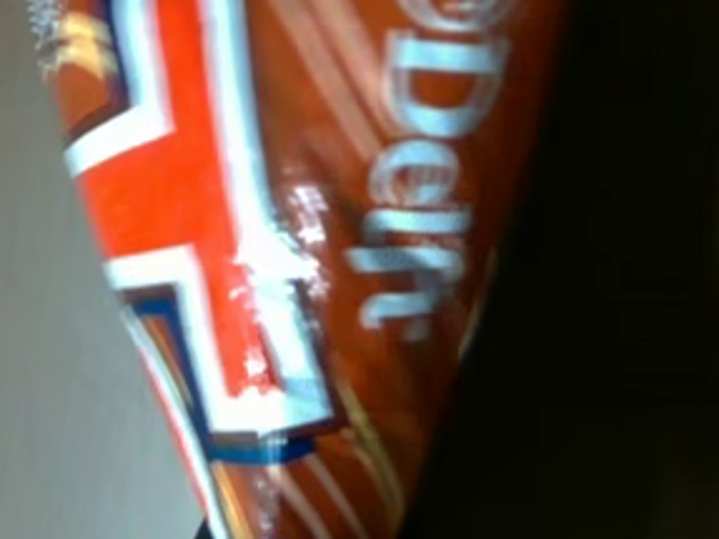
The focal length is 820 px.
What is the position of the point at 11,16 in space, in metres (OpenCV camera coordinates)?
(-0.044, -0.032, 0.097)

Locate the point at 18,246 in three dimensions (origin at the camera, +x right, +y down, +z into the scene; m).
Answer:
(-0.048, -0.003, 0.112)

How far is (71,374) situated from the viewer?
116 mm

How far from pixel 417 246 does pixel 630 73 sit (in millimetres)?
27

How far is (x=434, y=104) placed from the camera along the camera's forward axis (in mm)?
60

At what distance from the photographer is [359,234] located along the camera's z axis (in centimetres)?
6.1

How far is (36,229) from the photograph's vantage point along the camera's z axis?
10.9cm

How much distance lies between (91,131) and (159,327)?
0.017m

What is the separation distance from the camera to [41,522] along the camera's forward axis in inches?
5.22

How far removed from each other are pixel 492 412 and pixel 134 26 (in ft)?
0.179

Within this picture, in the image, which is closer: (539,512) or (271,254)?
(271,254)

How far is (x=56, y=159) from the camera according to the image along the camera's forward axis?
0.103m

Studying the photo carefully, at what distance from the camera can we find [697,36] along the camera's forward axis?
0.069m

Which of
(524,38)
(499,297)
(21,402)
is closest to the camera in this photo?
(524,38)

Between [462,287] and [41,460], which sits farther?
[41,460]

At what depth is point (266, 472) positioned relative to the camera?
2.54 inches

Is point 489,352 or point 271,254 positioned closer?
point 271,254

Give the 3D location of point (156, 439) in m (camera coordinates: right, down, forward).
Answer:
(-0.029, 0.024, 0.114)

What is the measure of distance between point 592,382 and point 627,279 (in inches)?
0.46

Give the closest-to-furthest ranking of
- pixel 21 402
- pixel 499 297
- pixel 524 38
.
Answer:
pixel 524 38
pixel 499 297
pixel 21 402

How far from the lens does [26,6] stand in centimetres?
9.6

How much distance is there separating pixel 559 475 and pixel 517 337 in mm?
16

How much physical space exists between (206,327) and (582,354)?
0.040m
